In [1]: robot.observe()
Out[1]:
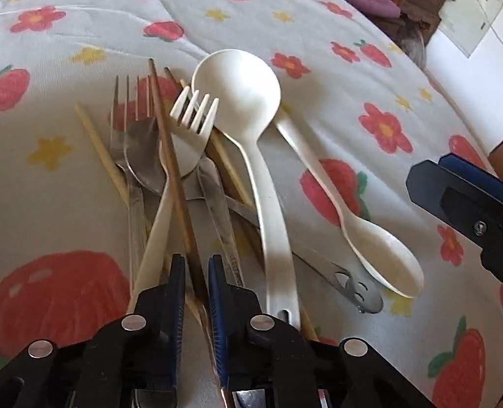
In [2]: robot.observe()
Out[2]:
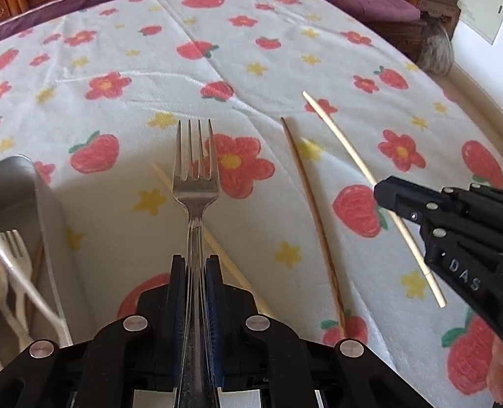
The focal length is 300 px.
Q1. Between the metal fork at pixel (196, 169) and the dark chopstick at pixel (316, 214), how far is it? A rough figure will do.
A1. 11 centimeters

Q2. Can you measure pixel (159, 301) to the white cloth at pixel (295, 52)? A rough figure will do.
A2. 37 centimeters

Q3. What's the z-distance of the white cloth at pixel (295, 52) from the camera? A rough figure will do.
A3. 37 centimeters

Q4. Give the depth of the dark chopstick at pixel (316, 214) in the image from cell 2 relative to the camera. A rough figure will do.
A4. 24 centimeters

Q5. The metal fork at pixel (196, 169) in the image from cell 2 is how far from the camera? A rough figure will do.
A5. 17 centimeters

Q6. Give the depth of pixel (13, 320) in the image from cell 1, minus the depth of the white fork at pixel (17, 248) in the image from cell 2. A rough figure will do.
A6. -8 centimeters

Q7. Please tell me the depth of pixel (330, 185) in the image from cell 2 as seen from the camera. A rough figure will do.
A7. 25 centimeters

